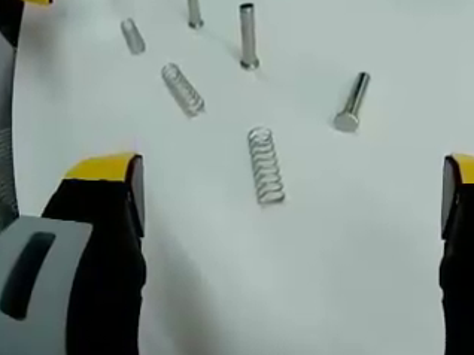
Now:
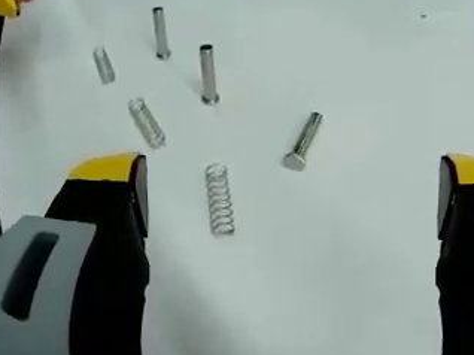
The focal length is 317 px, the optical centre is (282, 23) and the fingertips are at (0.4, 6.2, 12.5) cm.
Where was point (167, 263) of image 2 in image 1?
[201, 239]
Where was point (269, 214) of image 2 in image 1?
[320, 178]
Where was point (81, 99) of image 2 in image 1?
[109, 71]
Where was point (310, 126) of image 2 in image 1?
[359, 86]
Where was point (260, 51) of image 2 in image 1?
[296, 17]
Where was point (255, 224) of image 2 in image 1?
[305, 190]
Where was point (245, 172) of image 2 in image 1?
[292, 135]
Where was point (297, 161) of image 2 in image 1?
[350, 121]
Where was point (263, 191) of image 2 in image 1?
[312, 155]
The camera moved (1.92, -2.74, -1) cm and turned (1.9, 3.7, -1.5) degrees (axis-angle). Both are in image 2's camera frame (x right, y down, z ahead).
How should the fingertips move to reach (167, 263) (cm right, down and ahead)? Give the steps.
In image 1: (201, 239)
Lens distortion: too large to triangulate
Depth by eye ≈ 14.5 cm
Right of the camera ≈ -7.1 cm
Down from the camera ≈ 14.9 cm
From the fingertips = (right, down, depth) − fingertips = (-7.1, 14.9, 14.5) − (0.4, 6.2, 12.5) = (-7.5, 8.7, 2.0) cm
Between the fingers? no
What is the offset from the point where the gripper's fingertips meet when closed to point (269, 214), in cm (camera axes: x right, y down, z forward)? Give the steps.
In image 1: (320, 178)
Lens distortion: too large to triangulate
Depth by eye ≈ 18.9 cm
Right of the camera ≈ -0.9 cm
Down from the camera ≈ 13.1 cm
From the fingertips = (right, down, depth) − fingertips = (-0.9, 13.1, 18.9) − (0.4, 6.2, 12.5) = (-1.3, 6.9, 6.4) cm
Between the fingers? no
